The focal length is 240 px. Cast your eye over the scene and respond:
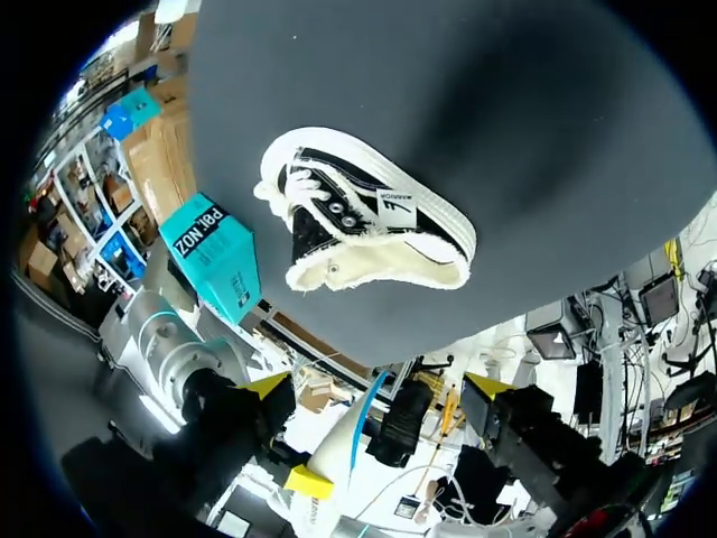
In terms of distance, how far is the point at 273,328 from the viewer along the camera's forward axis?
1337 mm

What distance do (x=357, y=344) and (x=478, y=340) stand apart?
1.422 meters

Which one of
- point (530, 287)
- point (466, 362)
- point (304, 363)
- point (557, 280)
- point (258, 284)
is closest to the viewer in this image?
point (557, 280)

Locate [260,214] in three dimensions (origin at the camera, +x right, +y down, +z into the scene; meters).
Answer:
(-0.212, -0.133, 0.392)

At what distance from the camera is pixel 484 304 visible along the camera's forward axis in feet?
0.968

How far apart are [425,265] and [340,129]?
175 millimetres

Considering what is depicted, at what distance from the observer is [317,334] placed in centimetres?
76.4

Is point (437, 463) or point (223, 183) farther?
point (437, 463)

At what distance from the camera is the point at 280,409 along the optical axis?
0.271 feet

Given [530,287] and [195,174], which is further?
[195,174]

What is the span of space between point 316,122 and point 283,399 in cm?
25.8

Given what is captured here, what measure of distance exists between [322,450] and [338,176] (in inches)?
9.68

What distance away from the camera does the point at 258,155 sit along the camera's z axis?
28.0 centimetres

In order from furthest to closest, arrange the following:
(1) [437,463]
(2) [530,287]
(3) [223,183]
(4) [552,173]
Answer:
(1) [437,463] > (3) [223,183] > (2) [530,287] > (4) [552,173]

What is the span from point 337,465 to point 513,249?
10.51 inches

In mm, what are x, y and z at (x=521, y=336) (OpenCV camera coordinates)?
(1068, 369, 1431)

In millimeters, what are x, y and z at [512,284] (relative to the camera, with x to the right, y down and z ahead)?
(166, -2, 246)

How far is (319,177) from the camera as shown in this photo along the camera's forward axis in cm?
19.7

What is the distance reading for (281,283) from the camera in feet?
1.918

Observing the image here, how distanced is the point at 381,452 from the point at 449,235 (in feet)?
6.928

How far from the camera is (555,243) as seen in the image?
0.180 meters

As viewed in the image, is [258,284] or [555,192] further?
[258,284]

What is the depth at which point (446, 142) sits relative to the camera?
17.1 centimetres
